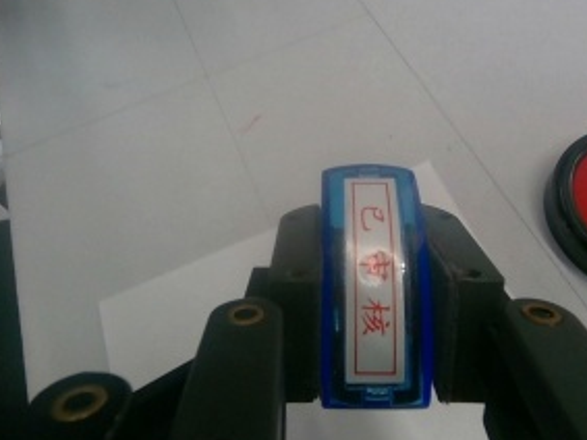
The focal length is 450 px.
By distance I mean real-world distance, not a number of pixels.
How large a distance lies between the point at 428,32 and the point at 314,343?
0.647 feet

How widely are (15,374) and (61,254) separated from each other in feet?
0.17

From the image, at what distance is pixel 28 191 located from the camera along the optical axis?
0.22 meters

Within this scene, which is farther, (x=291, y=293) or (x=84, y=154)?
(x=84, y=154)

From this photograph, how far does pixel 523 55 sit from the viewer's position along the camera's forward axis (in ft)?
0.68

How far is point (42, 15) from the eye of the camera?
273 millimetres

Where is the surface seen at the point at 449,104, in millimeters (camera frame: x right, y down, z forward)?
(72, -53, 202)

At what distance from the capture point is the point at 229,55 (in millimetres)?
236

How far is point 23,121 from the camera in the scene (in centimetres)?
23.8

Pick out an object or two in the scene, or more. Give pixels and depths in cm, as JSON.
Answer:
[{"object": "blue stamp", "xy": [376, 285], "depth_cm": 8.5}]

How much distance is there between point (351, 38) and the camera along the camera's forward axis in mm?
229

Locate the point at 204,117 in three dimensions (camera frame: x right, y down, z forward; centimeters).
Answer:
(-4.2, -5.0, 22.1)

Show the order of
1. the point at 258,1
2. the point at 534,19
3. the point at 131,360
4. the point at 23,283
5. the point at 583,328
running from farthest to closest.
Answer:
the point at 258,1 → the point at 534,19 → the point at 23,283 → the point at 131,360 → the point at 583,328

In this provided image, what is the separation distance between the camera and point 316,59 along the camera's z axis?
0.742 feet

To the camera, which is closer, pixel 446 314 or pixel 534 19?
pixel 446 314

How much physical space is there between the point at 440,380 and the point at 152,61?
0.729ft

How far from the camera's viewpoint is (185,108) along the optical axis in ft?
0.74
